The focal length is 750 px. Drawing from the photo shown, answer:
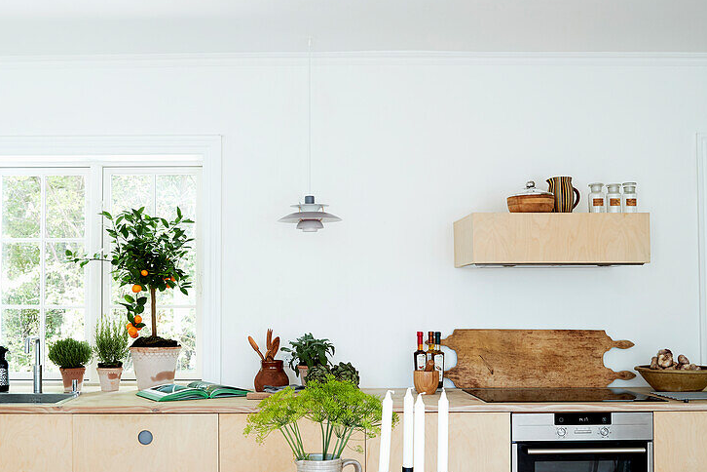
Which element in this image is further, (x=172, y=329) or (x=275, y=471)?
(x=172, y=329)

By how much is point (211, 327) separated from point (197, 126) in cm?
98

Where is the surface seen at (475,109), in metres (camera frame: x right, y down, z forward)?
(0.59, -0.61, 3.78)

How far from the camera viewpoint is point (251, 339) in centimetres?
342

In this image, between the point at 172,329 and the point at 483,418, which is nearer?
the point at 483,418

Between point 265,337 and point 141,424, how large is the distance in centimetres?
77

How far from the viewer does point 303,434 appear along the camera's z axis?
9.99 ft

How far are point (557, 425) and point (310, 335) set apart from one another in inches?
44.1

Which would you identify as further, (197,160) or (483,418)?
(197,160)

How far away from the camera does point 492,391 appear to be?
3498mm

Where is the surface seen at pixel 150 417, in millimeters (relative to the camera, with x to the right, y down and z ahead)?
(-836, 748, 3004)

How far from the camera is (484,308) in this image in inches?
145

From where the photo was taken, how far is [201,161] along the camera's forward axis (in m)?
3.75

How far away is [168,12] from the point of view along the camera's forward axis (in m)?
3.15

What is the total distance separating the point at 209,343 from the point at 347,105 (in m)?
1.34

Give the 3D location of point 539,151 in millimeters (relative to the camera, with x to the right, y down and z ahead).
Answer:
(900, -405, 3779)

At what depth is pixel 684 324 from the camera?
12.3 feet

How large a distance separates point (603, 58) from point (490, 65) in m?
0.55

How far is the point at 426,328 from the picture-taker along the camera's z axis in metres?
3.65

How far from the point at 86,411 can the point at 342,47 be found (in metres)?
2.03

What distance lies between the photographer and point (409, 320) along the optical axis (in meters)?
3.64
